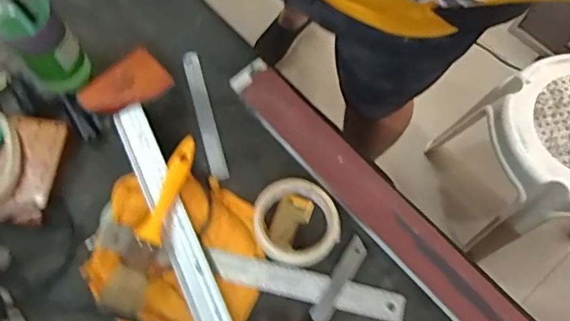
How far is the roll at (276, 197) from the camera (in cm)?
55.6
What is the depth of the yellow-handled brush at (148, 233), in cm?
51.3
